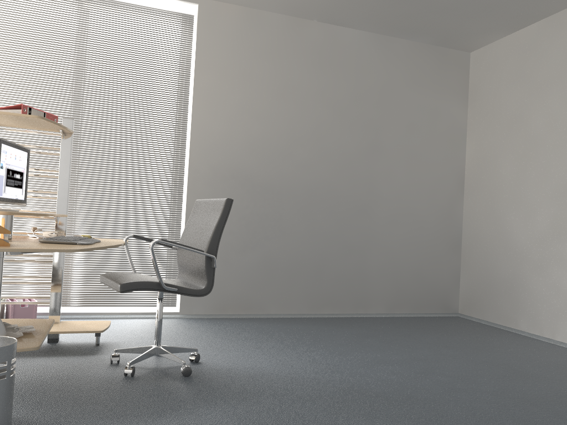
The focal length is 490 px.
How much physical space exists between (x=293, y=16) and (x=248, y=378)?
358 centimetres

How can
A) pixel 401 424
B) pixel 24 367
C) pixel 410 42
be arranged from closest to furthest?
pixel 401 424, pixel 24 367, pixel 410 42

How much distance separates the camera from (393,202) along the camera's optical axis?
5.26 m

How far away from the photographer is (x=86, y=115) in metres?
4.33

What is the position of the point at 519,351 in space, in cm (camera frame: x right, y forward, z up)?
(189, 394, -111)

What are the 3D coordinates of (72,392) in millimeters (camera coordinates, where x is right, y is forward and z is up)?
(-1060, 2465, -905)

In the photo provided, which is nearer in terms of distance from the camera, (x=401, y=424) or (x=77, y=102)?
(x=401, y=424)

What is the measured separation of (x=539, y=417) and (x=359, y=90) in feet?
11.7

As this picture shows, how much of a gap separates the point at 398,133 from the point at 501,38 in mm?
1441

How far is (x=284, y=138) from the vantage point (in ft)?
16.0

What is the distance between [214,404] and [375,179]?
3.33 metres

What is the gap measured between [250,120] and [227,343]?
216cm

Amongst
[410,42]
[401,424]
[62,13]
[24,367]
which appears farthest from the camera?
[410,42]

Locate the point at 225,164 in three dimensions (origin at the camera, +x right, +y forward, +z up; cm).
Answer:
(-55, 467, 46)

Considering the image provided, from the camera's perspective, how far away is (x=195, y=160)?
457 centimetres

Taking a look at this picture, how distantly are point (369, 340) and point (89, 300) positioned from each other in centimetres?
244

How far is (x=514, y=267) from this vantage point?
4798 mm

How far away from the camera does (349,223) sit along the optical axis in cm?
509

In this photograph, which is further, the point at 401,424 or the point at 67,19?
the point at 67,19

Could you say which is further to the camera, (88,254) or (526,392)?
(88,254)

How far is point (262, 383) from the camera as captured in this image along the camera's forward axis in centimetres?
277

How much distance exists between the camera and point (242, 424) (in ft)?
7.20

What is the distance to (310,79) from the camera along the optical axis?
4.96 metres
